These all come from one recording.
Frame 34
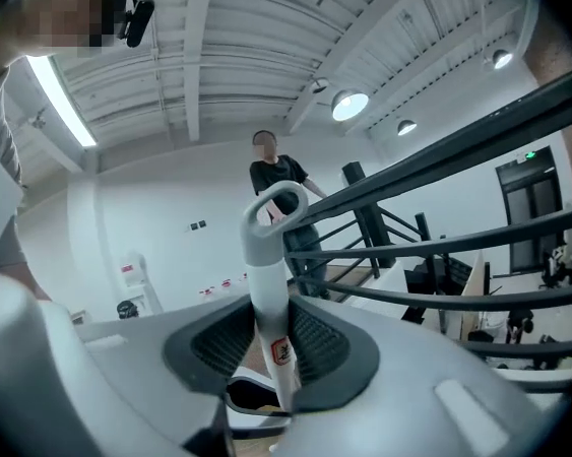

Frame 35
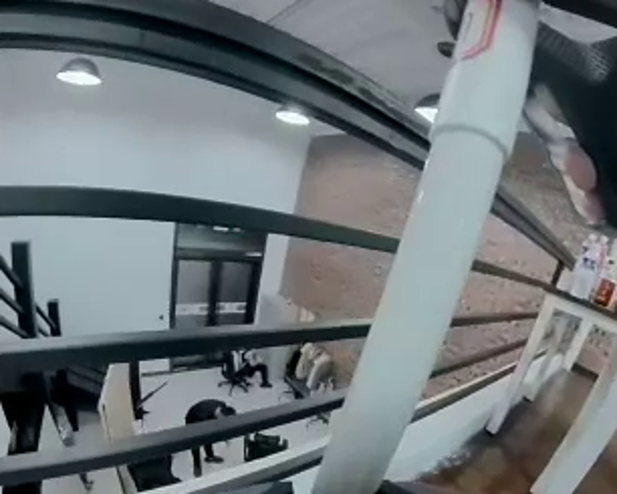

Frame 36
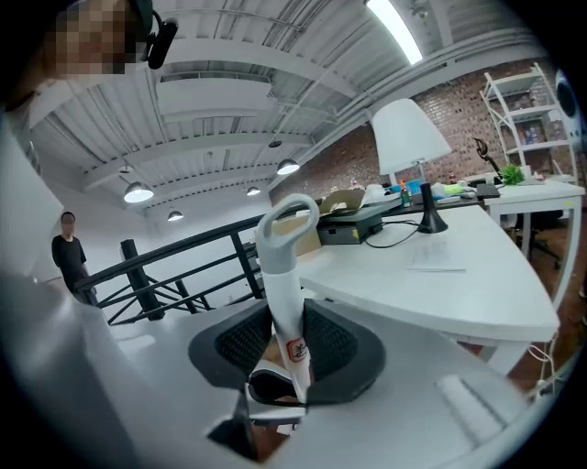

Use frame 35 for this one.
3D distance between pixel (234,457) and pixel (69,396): 2.76 m
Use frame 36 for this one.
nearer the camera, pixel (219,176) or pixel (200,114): pixel (200,114)
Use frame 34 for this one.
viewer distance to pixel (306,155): 2.98 m
